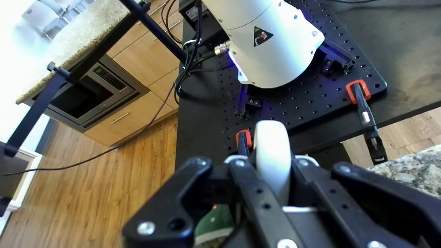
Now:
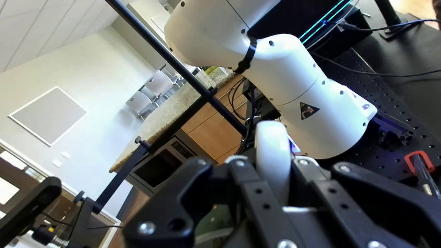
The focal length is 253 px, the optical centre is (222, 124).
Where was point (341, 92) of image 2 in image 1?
[295, 16]
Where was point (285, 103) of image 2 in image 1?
[237, 27]
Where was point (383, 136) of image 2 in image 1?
[328, 65]
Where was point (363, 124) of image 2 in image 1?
[311, 52]
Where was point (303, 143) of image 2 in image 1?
[251, 72]
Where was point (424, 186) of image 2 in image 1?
[363, 113]
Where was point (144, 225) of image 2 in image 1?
on the gripper
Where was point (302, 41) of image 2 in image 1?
out of view
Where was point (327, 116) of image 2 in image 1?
[279, 44]
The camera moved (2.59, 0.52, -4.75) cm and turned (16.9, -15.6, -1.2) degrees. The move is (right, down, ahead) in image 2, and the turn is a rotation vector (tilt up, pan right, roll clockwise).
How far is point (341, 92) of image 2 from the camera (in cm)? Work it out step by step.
Same point in image 1: (295, 16)
Lens distortion: small
Without the rotation = (295, 16) rotated by (-16.9, 15.6, 1.2) degrees = (370, 91)
Parallax in x = 370 - 341 = 29 px
Pixels from centre = 370 - 222 = 148 px
Depth = (focal length × move right - pixels from centre × move ahead) / parallax = (253 × 2.59 - 148 × (-4.75)) / 29 = (655.27 - (-703)) / 29 = 1358.27 / 29 = 46.8 cm
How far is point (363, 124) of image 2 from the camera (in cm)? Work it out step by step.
Same point in image 1: (311, 52)
Lens distortion: small
Without the rotation = (311, 52) rotated by (-16.9, 15.6, 1.2) degrees = (394, 127)
Parallax in x = 394 - 363 = 31 px
Pixels from centre = 394 - 222 = 172 px
Depth = (focal length × move right - pixels from centre × move ahead) / parallax = (253 × 2.59 - 172 × (-4.75)) / 31 = (655.27 - (-817)) / 31 = 1472.27 / 31 = 47.5 cm
